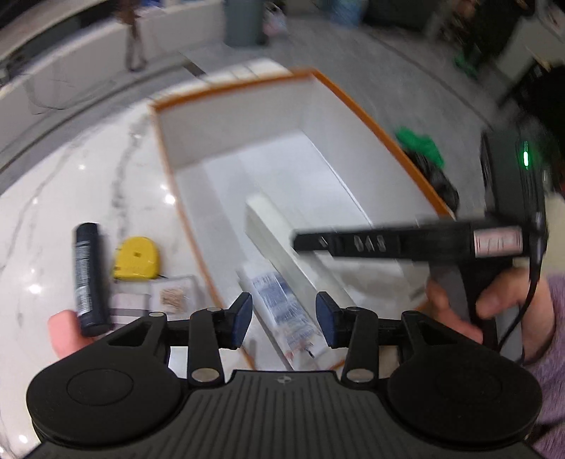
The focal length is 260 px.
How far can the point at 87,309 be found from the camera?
198mm

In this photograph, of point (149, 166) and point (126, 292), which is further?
point (149, 166)

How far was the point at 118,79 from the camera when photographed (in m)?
1.092

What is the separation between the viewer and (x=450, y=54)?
6.754 ft

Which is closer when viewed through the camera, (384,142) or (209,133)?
(384,142)

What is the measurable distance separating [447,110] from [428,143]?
2.141 feet

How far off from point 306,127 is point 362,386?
1.234 ft

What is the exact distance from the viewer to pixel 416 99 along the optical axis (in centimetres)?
126.8

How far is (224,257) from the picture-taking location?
284mm

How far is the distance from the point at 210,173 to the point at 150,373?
0.304 metres

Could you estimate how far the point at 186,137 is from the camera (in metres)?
0.282

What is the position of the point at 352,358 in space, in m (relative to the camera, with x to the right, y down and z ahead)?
(0.020, 0.035, 0.068)

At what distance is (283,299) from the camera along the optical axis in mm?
233

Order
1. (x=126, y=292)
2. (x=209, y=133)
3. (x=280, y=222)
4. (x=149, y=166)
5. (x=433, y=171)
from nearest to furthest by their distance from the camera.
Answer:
(x=280, y=222), (x=126, y=292), (x=209, y=133), (x=149, y=166), (x=433, y=171)

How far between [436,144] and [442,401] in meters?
1.356

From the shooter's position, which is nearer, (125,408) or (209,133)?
(125,408)

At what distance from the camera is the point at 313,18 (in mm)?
1764

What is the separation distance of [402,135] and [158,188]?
1.035 metres

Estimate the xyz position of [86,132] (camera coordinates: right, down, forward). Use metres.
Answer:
(-0.363, -0.189, 0.356)

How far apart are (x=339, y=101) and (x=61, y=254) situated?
41.2 centimetres

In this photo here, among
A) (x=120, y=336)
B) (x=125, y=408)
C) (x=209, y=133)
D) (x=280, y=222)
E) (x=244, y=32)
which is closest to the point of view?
(x=125, y=408)

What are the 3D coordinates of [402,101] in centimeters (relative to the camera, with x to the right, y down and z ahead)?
(65.4, -74.6, 122.3)

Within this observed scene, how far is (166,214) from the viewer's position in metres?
0.303
